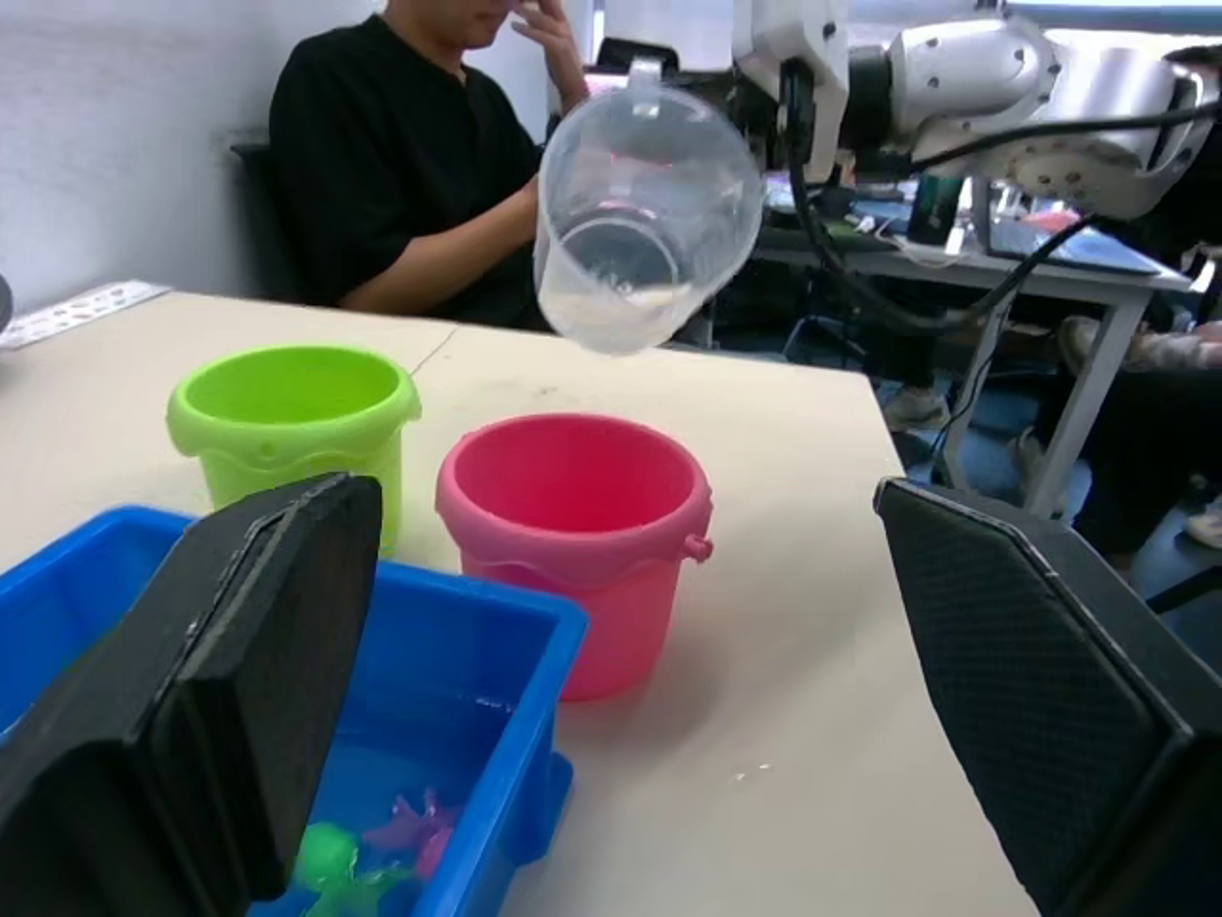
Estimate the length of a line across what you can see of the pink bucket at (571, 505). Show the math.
True size ≈ 12.4 cm
Opposite edges: (505, 421), (667, 626)
Apparent size = √((667 - 505)² + (626 - 421)²) = 261 px
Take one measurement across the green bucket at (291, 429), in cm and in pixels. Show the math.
True size ≈ 11.2 cm
Opposite edges: (173, 397), (399, 459)
Apparent size = √((399 - 173)² + (459 - 397)²) = 234 px
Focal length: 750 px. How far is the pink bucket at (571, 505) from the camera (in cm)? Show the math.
Distance from the camera = focal length × true size / apparent size = 750 × 12.4 / 261 = 35.6 cm
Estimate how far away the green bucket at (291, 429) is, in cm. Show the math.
Distance from the camera = focal length × true size / apparent size = 750 × 11.2 / 234 = 35.9 cm
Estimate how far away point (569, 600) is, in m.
0.267
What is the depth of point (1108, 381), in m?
1.208
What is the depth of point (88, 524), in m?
0.298
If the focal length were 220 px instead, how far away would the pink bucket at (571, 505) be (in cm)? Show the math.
Distance from the camera = focal length × true size / apparent size = 220 × 12.4 / 261 = 10.5 cm
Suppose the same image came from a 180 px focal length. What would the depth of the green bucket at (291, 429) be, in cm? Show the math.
Distance from the camera = focal length × true size / apparent size = 180 × 11.2 / 234 = 8.6 cm
